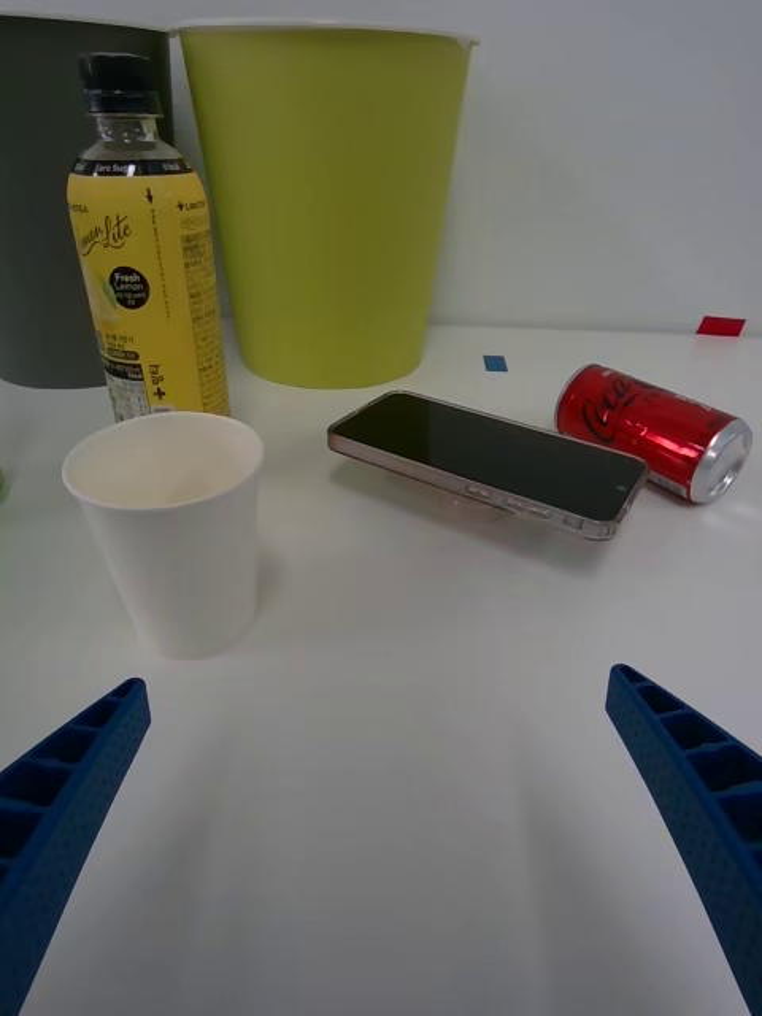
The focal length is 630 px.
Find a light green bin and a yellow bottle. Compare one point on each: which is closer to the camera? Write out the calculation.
Light green bin: at (329, 184), depth: about 39.8 cm
Yellow bottle: at (142, 230), depth: about 27.7 cm
Depths: 27.7 < 39.8
Closer to the camera: yellow bottle
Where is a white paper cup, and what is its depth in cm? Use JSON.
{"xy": [175, 519], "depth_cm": 20.5}
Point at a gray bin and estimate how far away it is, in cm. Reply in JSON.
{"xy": [46, 326], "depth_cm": 44.0}
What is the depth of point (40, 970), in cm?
16.6
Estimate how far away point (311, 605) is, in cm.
28.5
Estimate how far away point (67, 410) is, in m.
0.45
